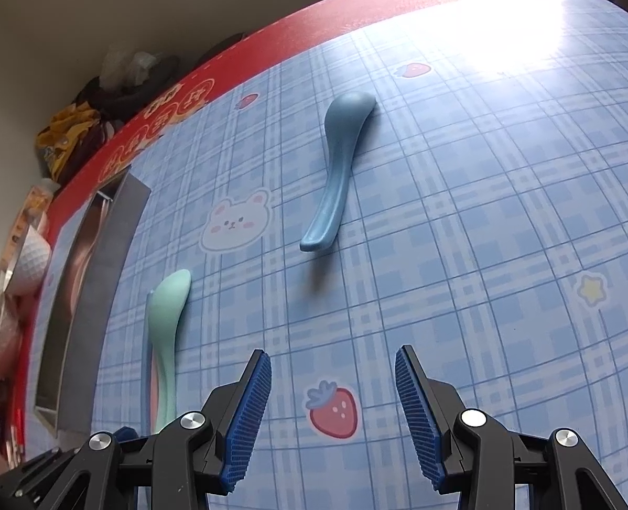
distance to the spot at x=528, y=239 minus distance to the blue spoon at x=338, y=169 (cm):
-7
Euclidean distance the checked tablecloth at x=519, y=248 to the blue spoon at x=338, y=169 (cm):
12
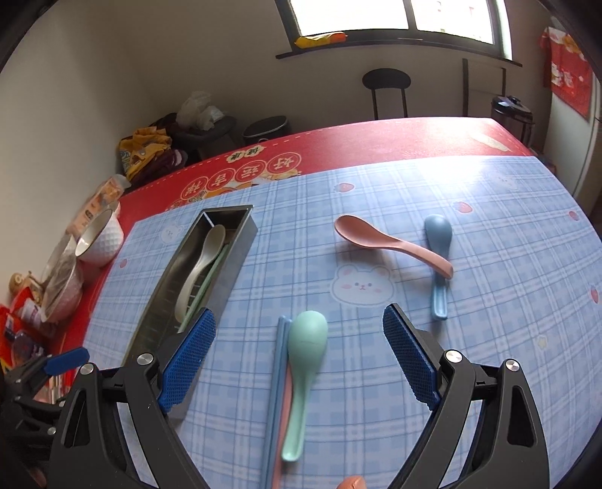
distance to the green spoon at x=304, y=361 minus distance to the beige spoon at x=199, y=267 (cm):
-11
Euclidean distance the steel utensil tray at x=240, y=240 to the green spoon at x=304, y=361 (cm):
17
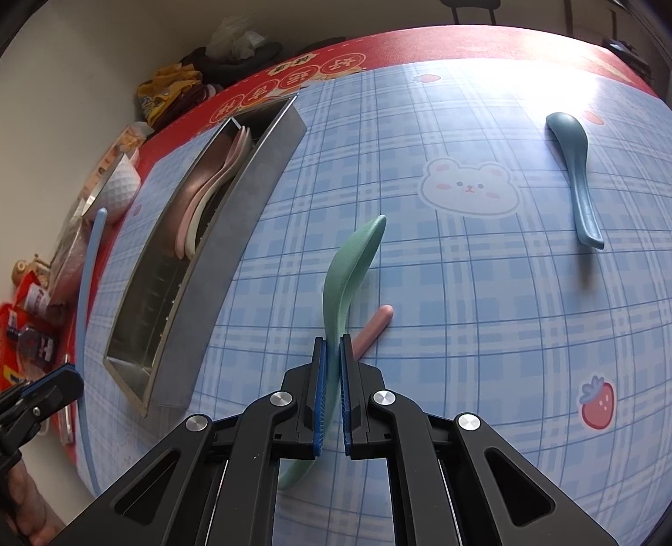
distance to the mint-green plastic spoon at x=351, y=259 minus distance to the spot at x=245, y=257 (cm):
-7
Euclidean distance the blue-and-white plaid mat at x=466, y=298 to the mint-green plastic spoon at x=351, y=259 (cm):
6
